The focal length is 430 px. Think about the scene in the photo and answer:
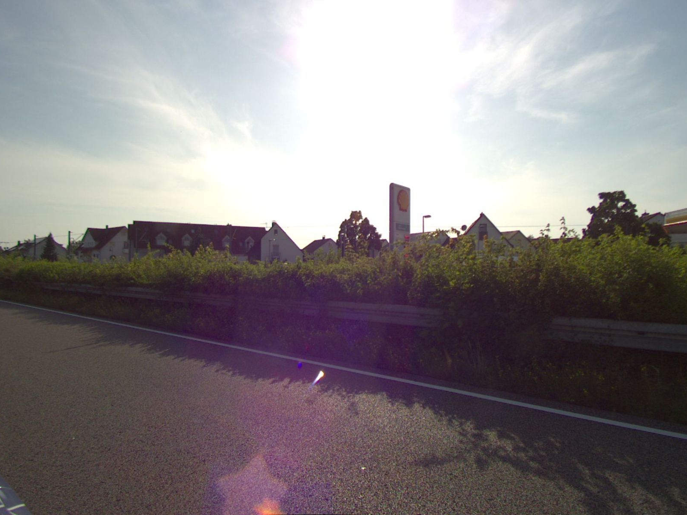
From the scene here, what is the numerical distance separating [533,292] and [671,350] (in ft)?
4.78

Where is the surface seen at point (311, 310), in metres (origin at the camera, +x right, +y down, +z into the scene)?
(-0.60, 0.93, 7.77)

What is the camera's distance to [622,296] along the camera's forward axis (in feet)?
16.5

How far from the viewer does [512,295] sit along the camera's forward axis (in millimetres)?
5697

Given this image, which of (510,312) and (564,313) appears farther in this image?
(510,312)

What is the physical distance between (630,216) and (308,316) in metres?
51.4

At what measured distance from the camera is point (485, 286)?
6.01 meters

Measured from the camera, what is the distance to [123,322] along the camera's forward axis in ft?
35.4

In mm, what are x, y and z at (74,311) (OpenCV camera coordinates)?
(-8598, 1684, 13277)

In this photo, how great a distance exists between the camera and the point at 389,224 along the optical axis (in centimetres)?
2715

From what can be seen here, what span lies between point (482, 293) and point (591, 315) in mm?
1273

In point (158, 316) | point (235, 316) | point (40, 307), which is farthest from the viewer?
point (40, 307)

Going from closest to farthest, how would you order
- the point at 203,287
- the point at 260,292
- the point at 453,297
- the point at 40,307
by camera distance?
the point at 453,297 < the point at 260,292 < the point at 203,287 < the point at 40,307

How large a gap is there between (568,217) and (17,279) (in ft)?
72.0

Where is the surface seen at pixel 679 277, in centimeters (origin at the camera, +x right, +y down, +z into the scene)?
(376, 21, 501)

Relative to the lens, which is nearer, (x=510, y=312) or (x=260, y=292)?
(x=510, y=312)

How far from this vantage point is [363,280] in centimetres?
763

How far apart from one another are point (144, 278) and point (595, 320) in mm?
10489

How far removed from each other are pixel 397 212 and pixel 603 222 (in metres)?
34.3

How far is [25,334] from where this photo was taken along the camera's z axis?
353 inches

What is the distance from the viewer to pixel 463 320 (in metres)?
5.98

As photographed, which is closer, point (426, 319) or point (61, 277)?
point (426, 319)

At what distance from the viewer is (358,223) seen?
54.8 meters
